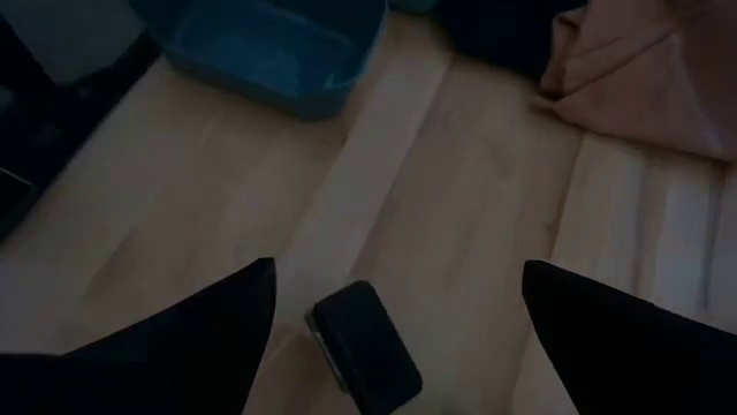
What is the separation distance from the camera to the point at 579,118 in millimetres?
329

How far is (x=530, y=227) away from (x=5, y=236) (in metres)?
0.354

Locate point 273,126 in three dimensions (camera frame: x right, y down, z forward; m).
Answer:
(-0.073, -0.062, 0.280)

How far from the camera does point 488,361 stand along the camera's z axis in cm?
26.1

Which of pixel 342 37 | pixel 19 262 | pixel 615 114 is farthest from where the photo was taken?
pixel 615 114

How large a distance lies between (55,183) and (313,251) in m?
0.169

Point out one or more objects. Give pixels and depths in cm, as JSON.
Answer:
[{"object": "small black box", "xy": [363, 348], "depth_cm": 16.8}]

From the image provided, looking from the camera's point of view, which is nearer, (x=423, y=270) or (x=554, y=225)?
(x=423, y=270)

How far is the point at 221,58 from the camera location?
11.19 inches

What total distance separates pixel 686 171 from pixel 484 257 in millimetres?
238

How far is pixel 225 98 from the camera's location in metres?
0.278

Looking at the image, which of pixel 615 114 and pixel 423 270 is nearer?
pixel 423 270

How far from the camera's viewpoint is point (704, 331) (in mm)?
66

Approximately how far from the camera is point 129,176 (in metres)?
0.247

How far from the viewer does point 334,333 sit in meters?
0.167

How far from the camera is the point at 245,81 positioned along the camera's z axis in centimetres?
24.8

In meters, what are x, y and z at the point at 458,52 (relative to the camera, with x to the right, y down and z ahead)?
(0.080, -0.142, 0.338)

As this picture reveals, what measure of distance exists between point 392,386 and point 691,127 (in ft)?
1.185
